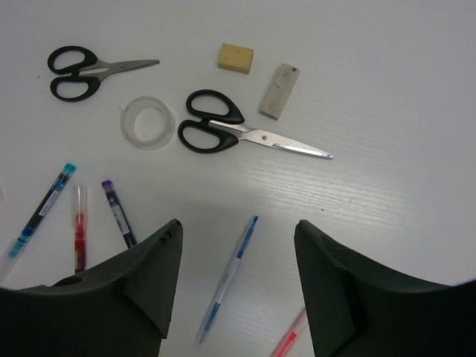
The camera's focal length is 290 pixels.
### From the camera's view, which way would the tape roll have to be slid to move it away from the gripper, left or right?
left

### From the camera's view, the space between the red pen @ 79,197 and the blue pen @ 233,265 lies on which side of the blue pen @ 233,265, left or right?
left

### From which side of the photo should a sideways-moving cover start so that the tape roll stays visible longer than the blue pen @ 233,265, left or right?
right

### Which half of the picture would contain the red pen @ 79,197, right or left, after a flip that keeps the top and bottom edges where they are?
right

